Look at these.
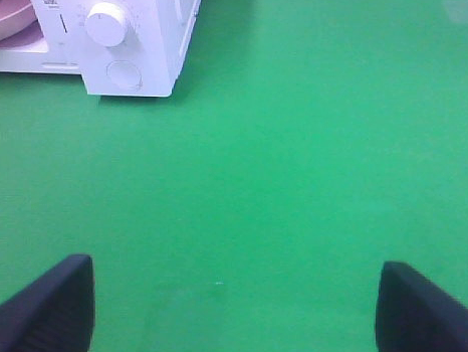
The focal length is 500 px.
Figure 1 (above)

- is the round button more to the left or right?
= left
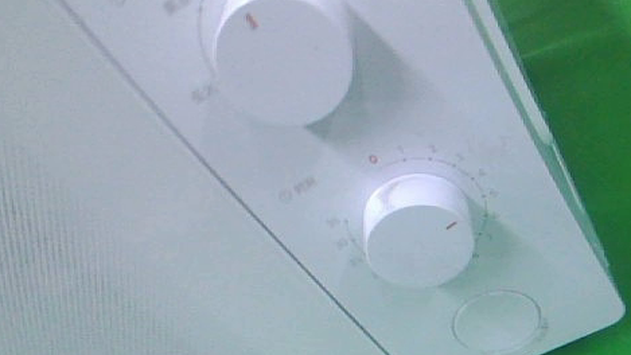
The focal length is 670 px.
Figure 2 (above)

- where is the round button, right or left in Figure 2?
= right
